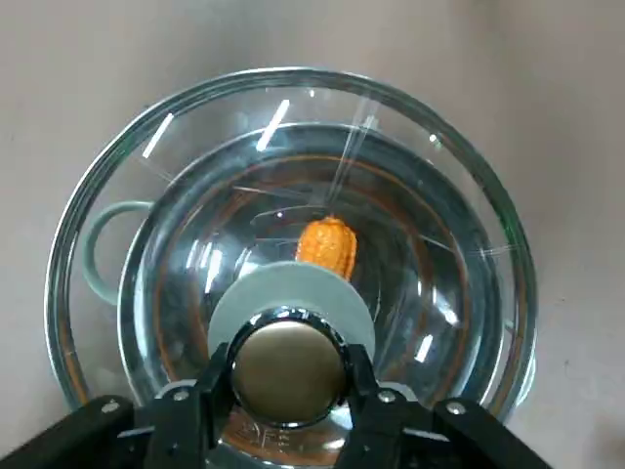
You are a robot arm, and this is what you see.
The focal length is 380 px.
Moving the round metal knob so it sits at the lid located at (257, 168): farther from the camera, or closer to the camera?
farther
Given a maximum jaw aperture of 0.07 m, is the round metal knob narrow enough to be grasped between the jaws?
yes
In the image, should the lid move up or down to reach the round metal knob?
down
